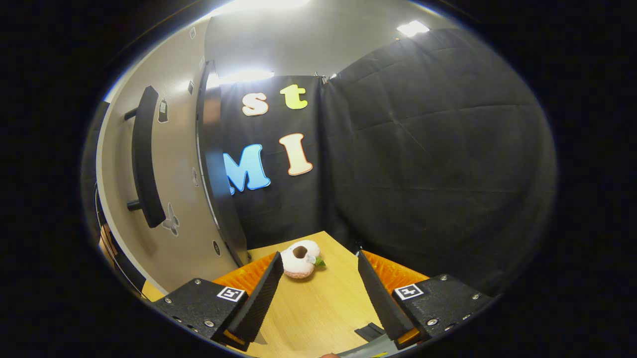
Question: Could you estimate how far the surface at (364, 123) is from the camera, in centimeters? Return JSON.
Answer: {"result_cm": 77.7}

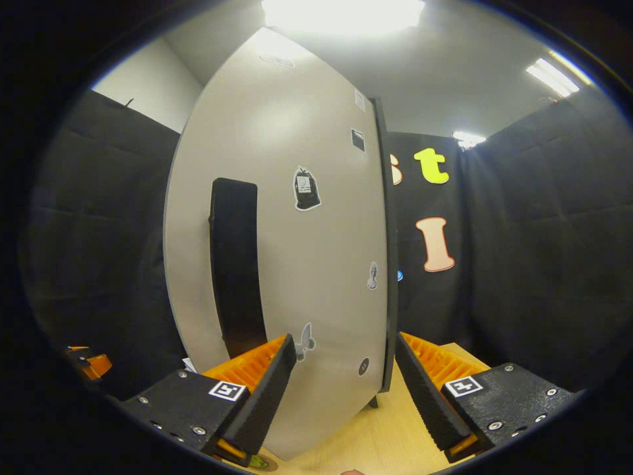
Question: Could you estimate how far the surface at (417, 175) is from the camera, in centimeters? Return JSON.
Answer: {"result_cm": 99.8}

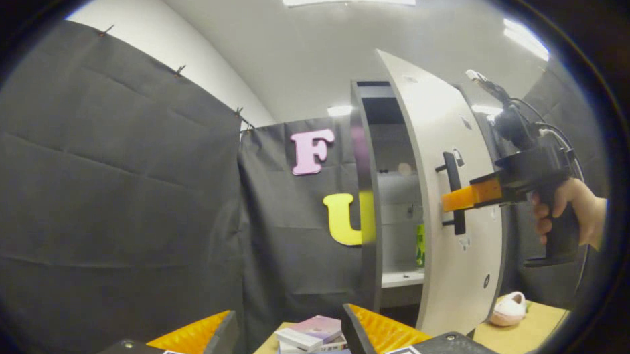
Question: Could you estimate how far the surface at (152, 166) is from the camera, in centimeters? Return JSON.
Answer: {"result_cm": 68.5}

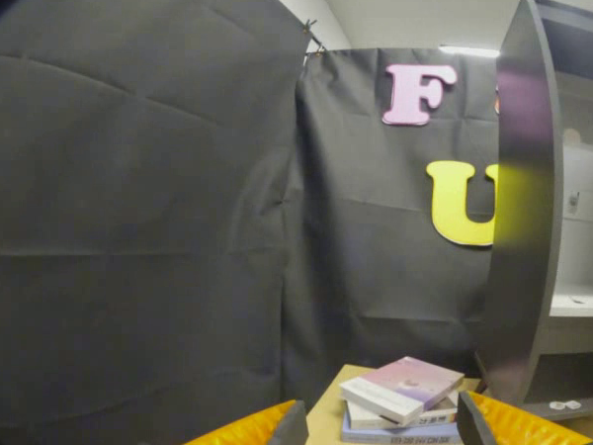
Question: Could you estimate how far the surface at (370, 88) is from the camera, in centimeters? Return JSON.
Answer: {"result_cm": 114.7}

